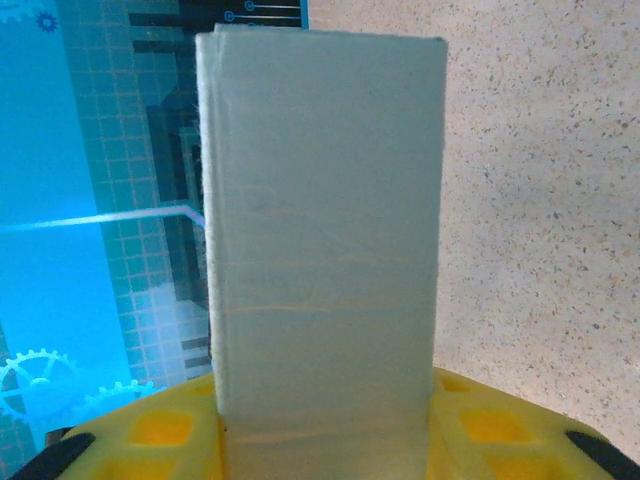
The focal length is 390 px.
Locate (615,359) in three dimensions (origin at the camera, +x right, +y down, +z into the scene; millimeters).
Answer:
(177, 70, 234)

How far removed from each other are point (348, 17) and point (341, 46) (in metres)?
0.546

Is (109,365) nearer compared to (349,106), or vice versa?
(349,106)

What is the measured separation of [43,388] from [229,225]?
885 mm

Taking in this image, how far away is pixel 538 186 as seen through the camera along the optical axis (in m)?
0.271

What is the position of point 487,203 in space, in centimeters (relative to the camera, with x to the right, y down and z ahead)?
(13.7, -3.3, 32.2)

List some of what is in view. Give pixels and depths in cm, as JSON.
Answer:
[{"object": "pale card", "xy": [325, 250], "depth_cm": 6.6}]

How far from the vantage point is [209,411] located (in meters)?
0.071

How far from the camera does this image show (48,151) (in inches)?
26.27

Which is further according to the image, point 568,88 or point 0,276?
point 0,276

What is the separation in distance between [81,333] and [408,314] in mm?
833

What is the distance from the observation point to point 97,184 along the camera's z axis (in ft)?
2.301

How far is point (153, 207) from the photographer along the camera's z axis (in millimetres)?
739

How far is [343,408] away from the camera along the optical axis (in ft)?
0.235

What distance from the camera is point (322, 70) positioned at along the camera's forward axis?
0.199 feet

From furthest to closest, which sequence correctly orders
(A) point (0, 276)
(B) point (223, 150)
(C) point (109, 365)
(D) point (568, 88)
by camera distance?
(C) point (109, 365), (A) point (0, 276), (D) point (568, 88), (B) point (223, 150)

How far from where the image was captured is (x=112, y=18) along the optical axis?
2.176 feet

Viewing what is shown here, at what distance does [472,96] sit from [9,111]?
2.374 ft
